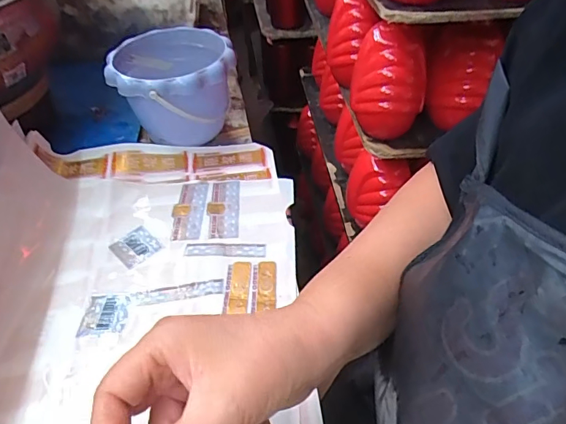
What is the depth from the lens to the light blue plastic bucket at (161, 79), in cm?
61.3
